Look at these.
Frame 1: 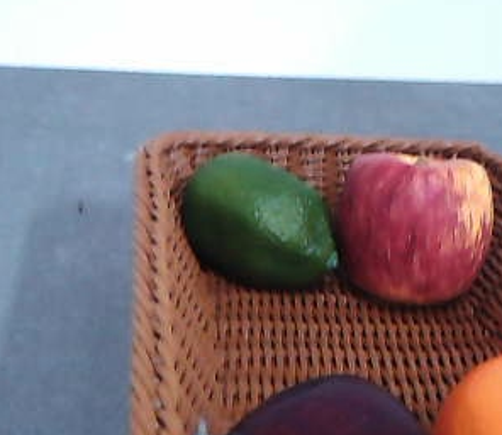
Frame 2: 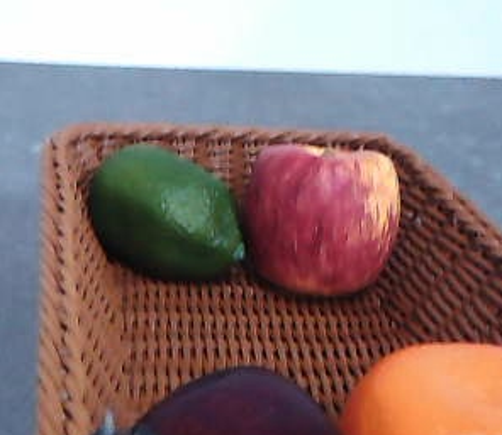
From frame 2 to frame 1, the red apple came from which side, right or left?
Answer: left
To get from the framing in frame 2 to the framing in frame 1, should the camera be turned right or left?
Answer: left
